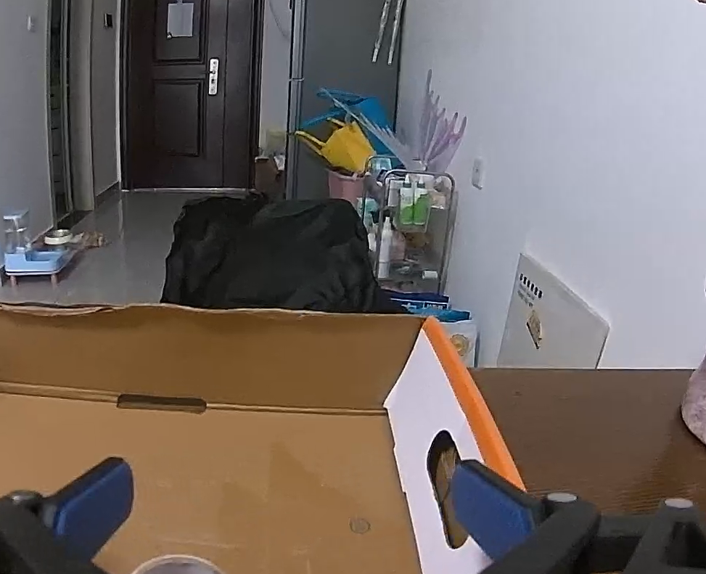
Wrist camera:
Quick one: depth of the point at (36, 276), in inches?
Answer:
92.5 inches
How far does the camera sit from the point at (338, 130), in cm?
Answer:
239.4 centimeters
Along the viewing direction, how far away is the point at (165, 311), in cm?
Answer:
29.9 centimeters
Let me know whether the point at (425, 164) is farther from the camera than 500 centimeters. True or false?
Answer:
False
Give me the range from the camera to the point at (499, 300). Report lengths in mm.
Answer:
1463 millimeters
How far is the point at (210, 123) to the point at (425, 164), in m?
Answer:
2.647 meters
